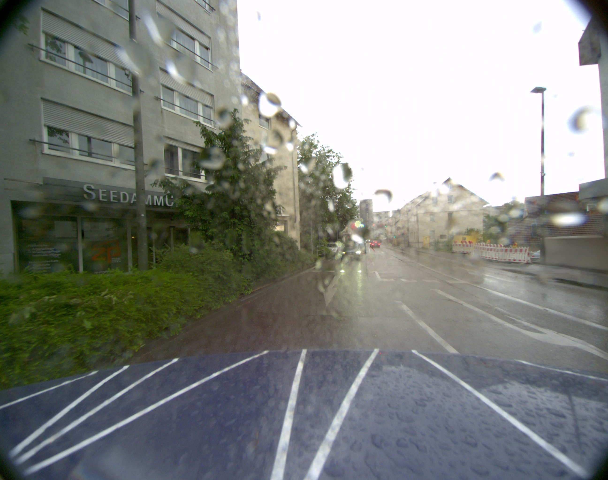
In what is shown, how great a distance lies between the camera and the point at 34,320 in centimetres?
220

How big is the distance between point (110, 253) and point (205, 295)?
7.76 m

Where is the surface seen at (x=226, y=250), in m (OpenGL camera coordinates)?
(-2.18, -0.22, -5.92)

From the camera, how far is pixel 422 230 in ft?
121

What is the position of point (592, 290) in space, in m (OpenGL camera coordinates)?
(9.26, -1.53, -6.87)

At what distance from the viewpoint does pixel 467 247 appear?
70.8 feet

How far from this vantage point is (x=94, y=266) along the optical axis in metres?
8.78

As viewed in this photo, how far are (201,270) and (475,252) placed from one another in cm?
2243

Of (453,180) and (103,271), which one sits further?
(453,180)

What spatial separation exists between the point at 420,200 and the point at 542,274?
32.8m

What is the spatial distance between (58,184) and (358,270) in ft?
41.1

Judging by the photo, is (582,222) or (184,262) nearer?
(184,262)

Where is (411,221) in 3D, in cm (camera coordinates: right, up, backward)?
(2221, 437, -4479)

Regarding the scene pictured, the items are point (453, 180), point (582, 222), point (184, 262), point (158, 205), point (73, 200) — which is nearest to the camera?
point (184, 262)

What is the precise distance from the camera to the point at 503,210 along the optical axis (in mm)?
64596

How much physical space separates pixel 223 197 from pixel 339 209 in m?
22.6

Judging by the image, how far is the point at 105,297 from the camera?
10.2 ft

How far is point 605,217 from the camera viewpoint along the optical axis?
29.1 ft

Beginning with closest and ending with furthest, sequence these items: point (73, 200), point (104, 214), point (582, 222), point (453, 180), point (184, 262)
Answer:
point (184, 262), point (73, 200), point (104, 214), point (582, 222), point (453, 180)

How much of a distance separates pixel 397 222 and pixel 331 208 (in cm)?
4212

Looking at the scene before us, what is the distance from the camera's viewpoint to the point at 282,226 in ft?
55.7

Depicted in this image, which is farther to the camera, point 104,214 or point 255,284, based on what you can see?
point 104,214

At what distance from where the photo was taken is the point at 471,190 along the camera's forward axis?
34.6 metres
